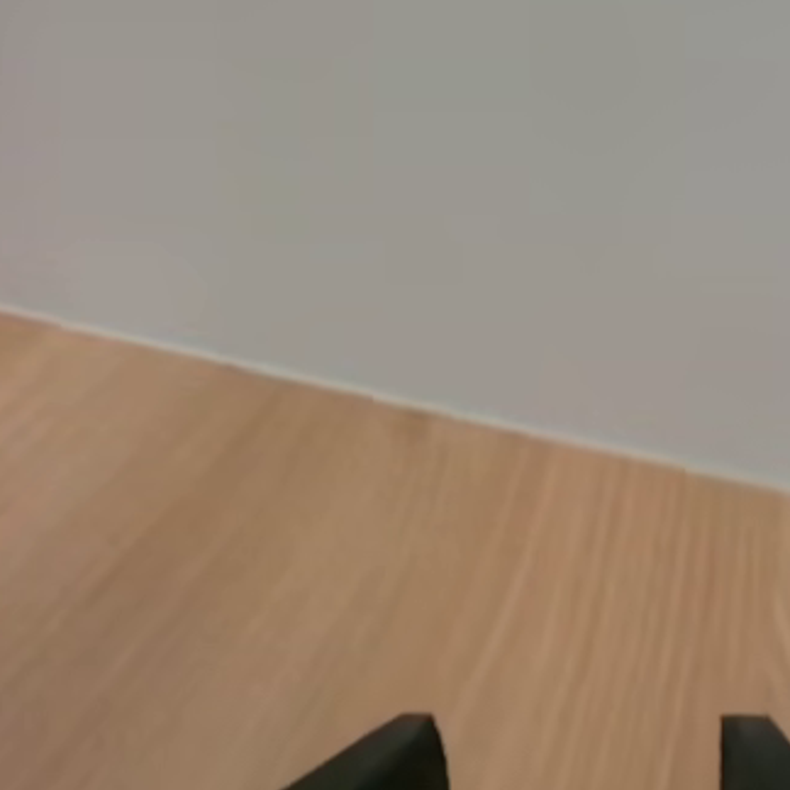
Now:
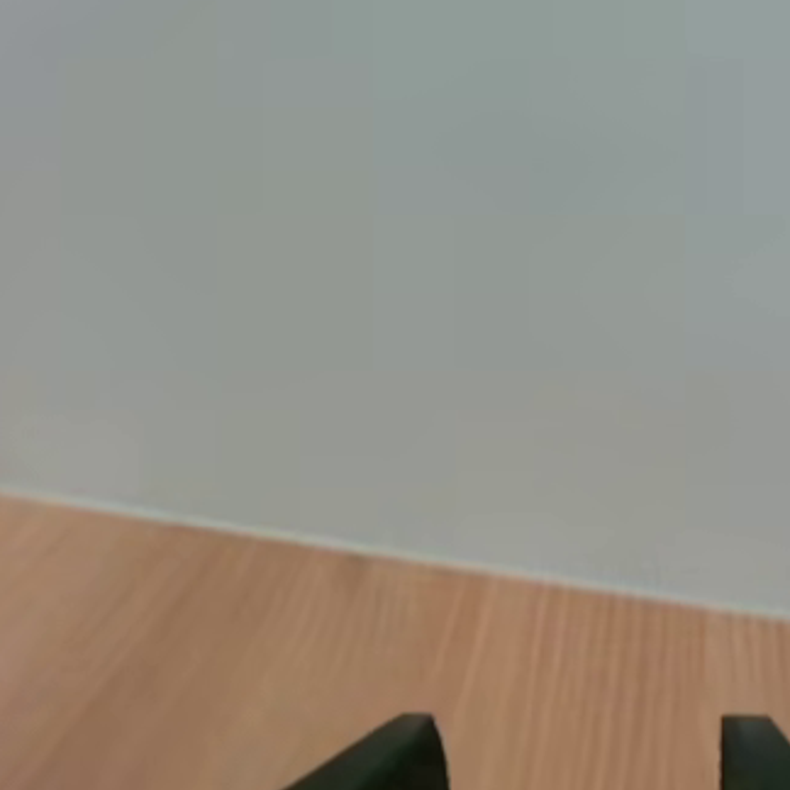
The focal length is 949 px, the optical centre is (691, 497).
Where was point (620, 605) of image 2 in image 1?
[690, 484]
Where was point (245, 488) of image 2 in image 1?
[305, 334]
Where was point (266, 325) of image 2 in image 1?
[337, 151]
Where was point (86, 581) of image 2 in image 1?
[140, 418]
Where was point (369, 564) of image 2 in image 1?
[430, 423]
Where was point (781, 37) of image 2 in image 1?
out of view
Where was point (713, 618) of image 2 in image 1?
[787, 503]
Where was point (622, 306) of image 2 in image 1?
[723, 147]
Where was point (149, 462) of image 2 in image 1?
[208, 299]
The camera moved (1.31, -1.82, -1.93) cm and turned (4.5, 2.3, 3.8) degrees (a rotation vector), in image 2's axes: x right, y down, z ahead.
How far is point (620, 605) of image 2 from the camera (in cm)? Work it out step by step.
Same point in image 1: (690, 484)
Lens distortion: small
Corrected for the turn = (690, 484) rotated by (-4.5, -2.3, -3.8) degrees = (653, 560)
Shift in y = 560 - 605 = -45 px
Pixels from centre = 560 - 497 = 63 px
Depth = (focal length * move down - pixels from centre * move ahead) / shift = (949 * (-1.82) - 63 * (-1.93)) / (-45) = (-1727.18 - (-121.59)) / (-45) = -1605.59 / (-45) = 35.7 cm
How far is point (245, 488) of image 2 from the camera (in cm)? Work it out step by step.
Same point in image 1: (305, 334)
Lens distortion: small
Corrected for the turn = (305, 334) rotated by (-4.5, -2.3, -3.8) degrees = (256, 435)
Shift in y = 435 - 488 = -53 px
Pixels from centre = 435 - 497 = -62 px
Depth = (focal length * move down - pixels from centre * move ahead) / shift = (949 * (-1.82) - (-62) * (-1.93)) / (-53) = (-1727.18 - 119.66) / (-53) = -1846.84 / (-53) = 34.8 cm
